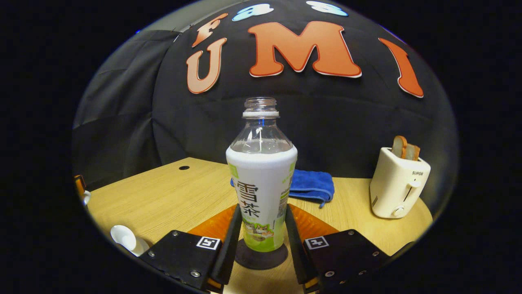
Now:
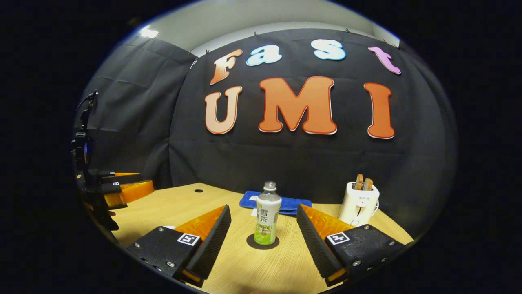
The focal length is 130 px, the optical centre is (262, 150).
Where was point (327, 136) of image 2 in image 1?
[350, 81]
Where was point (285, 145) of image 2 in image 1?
[291, 92]
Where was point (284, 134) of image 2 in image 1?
[287, 77]
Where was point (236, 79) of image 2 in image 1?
[220, 35]
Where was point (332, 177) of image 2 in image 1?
[360, 137]
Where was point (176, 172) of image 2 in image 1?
[164, 149]
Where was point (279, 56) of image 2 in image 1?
[271, 9]
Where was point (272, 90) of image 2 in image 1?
[264, 33]
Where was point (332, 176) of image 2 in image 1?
[360, 137]
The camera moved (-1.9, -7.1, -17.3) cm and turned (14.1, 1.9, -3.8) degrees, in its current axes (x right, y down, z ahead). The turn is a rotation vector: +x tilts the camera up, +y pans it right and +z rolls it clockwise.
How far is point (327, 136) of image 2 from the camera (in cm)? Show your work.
Same point in image 1: (350, 81)
Lens distortion: too large to triangulate
Depth by eye ≈ 46.8 cm
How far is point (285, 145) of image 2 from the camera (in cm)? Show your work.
Same point in image 1: (291, 92)
Lens distortion: too large to triangulate
Depth by eye ≈ 54.2 cm
